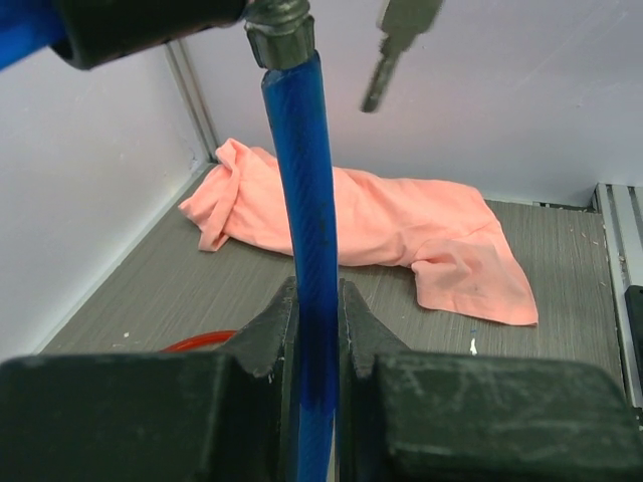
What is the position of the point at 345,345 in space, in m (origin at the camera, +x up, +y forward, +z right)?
(-0.022, 0.085, 0.005)

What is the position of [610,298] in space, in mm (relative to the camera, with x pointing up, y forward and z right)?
(-70, 487, 360)

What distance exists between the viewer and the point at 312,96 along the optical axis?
80 mm

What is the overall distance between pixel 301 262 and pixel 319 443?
0.194ft

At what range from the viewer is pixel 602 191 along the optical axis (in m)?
0.62

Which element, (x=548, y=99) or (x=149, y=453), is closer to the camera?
(x=149, y=453)

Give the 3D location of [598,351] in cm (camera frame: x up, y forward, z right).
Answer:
(-12.4, 44.3, 31.4)

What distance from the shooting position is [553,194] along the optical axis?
666 mm

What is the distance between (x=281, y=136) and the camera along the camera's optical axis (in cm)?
8.4

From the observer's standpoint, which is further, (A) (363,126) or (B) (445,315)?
(A) (363,126)

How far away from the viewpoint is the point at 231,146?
26.59 inches

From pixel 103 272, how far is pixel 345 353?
25.96 inches

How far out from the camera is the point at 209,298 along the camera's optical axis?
22.37 inches

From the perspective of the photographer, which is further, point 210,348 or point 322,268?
point 210,348

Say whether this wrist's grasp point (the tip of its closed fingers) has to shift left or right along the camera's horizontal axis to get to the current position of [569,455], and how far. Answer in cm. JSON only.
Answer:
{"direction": "right", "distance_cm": 2.1}

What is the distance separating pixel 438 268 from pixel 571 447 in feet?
1.60

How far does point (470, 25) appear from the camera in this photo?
0.53 meters

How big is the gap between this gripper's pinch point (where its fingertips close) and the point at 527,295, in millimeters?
436

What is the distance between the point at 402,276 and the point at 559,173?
0.33m

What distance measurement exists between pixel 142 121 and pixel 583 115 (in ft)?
2.30

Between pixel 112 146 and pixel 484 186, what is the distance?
0.64 meters

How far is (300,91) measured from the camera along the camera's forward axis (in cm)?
7.8

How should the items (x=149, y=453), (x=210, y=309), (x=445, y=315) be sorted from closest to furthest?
(x=149, y=453), (x=445, y=315), (x=210, y=309)

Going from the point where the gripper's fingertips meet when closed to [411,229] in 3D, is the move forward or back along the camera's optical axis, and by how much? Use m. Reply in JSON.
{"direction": "forward", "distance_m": 0.397}

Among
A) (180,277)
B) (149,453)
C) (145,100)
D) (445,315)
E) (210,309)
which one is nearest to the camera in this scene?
(149,453)

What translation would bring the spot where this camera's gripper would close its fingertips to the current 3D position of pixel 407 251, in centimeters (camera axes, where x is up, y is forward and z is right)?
(0.5, 37.7, 11.6)

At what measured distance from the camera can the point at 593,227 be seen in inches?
22.45
